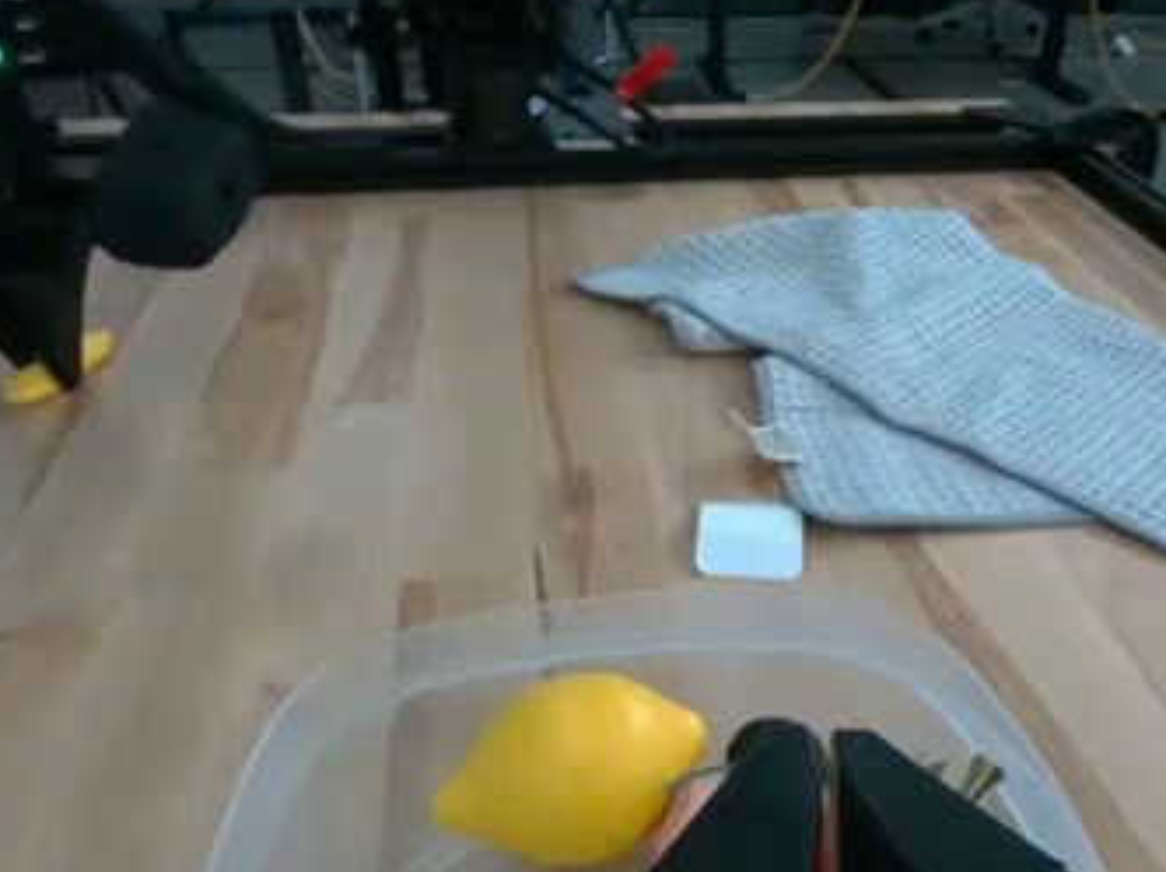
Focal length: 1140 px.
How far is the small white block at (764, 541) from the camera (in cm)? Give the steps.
True span ≈ 3.6 cm
Endpoints: (698, 541), (803, 541)
Apparent span = 803 − 698 = 105 px
Depth = focal length × true span / apparent span = 1140 × 3.6 / 105 = 39.1 cm
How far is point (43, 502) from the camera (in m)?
0.405
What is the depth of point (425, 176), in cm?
69.7
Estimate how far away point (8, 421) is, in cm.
45.1
